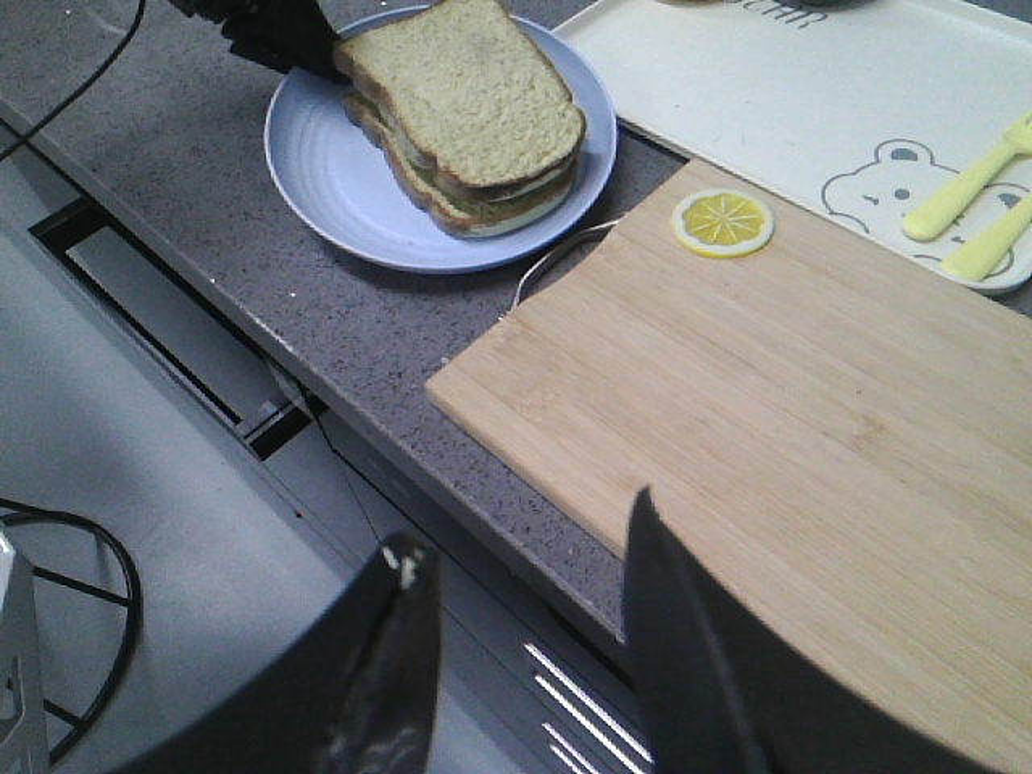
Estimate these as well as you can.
Is the list [the sandwich, the lemon] already sorted by image x from largest to smallest, with x growing rightward?
A: yes
B: no
Answer:
B: no
If you stood in front of the camera facing into its lens, which hand would be on the side of the lemon: right or left?
A: left
B: right
Answer:
A: left
